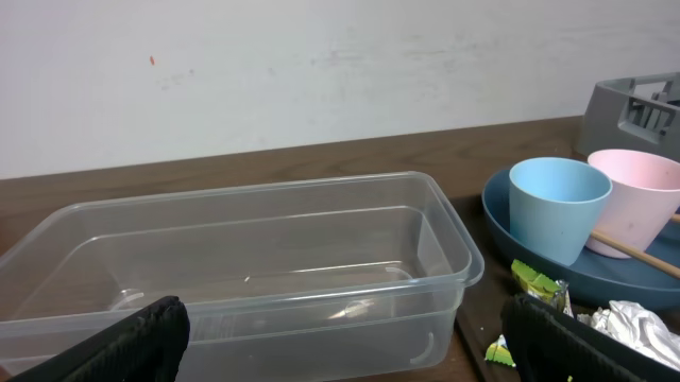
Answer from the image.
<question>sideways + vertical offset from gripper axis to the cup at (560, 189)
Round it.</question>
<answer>right 21 centimetres and down 7 centimetres</answer>
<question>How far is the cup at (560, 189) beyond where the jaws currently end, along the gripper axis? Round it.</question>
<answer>around 22 centimetres</answer>
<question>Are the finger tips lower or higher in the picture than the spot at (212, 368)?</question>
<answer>higher</answer>
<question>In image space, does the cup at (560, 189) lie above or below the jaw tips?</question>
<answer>above</answer>
